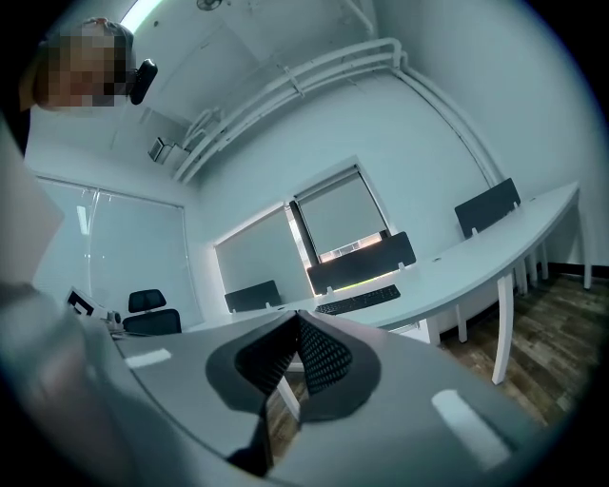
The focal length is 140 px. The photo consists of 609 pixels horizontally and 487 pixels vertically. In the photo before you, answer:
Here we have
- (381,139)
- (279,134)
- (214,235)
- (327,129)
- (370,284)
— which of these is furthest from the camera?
(214,235)

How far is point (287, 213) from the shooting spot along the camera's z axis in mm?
1494

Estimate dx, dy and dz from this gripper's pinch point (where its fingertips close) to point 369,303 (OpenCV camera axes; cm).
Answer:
(30.3, 22.9, 46.8)

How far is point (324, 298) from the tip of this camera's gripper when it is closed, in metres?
0.981

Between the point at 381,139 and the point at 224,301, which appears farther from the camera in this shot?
the point at 224,301

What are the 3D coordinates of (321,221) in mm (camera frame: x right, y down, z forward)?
(178, -190, 1389)

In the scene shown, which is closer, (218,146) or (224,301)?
(218,146)

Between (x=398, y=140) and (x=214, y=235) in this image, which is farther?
(x=214, y=235)

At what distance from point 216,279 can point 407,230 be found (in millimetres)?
2229

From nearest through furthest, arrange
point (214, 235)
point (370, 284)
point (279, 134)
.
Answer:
point (370, 284) → point (279, 134) → point (214, 235)

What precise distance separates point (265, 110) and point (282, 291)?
201.7 cm

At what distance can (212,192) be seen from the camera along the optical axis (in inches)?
71.79

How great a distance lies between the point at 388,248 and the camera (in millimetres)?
907

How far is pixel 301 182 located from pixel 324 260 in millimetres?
780

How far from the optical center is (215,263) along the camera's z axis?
1.846 m

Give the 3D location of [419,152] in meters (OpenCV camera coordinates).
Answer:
(0.982, -0.744, 0.904)

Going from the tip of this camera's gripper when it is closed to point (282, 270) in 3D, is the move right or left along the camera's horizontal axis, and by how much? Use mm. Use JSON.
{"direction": "left", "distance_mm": 206}

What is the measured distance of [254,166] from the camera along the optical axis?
5.049 ft

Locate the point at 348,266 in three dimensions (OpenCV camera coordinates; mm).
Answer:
(333, 191, 1008)

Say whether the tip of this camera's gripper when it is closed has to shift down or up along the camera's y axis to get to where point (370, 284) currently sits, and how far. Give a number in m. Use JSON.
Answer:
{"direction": "down", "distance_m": 0.239}

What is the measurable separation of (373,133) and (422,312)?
141.8cm

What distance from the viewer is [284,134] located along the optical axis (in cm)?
141.3

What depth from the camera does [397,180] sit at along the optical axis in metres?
0.977

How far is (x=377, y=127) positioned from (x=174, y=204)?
2578mm

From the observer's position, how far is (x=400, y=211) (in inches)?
37.93

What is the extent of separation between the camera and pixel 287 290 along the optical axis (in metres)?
1.401

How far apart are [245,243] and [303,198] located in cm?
86.4
